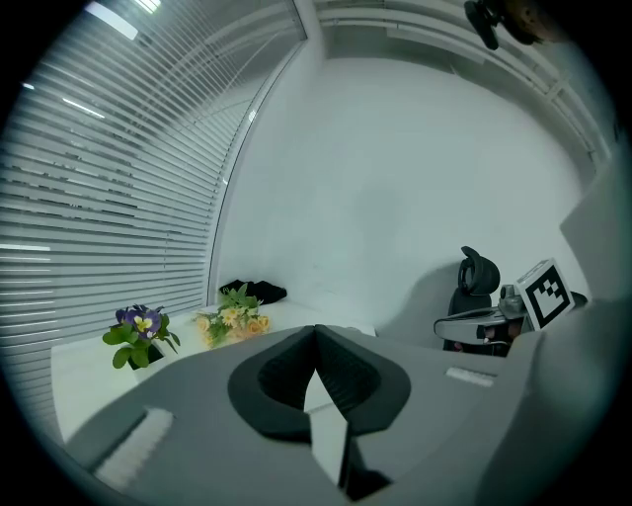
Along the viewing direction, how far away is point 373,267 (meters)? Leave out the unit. 0.611
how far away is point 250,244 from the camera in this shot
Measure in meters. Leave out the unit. 0.628
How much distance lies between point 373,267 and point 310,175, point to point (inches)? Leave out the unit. 20.8
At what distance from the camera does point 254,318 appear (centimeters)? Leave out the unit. 34.0
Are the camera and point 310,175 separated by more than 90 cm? No
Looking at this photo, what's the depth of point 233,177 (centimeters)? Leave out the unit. 45.4
